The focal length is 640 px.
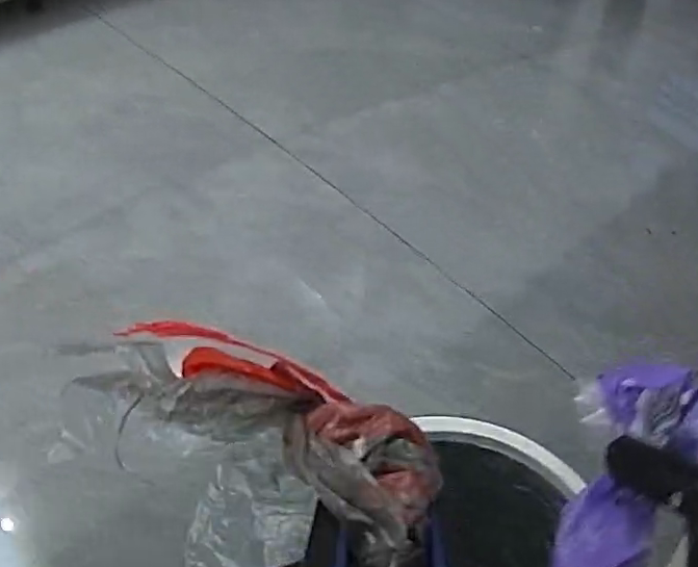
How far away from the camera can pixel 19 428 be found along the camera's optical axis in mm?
693

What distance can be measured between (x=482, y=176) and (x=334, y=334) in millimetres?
483

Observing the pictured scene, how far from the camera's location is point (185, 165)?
1080 millimetres

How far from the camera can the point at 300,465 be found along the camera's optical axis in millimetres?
118

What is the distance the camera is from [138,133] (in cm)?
113.8

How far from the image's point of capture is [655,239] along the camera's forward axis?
3.631 feet

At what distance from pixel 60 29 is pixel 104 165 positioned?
681 millimetres

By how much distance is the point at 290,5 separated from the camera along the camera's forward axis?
64.65 inches

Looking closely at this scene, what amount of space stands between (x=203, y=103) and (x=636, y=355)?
3.038ft

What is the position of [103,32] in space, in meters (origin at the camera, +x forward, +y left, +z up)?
(1.441, 0.618, 0.639)

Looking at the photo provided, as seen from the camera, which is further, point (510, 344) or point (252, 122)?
point (252, 122)

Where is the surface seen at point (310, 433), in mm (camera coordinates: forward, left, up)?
(123, 8, -29)

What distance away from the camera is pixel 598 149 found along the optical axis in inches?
51.41

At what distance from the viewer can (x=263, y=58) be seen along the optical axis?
4.555 feet

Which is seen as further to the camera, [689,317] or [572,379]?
[689,317]

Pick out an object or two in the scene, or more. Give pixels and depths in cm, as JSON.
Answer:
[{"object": "red wrapper", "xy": [376, 481], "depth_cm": 11.6}]

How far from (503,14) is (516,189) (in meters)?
0.95

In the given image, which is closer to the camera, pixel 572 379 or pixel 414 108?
pixel 572 379
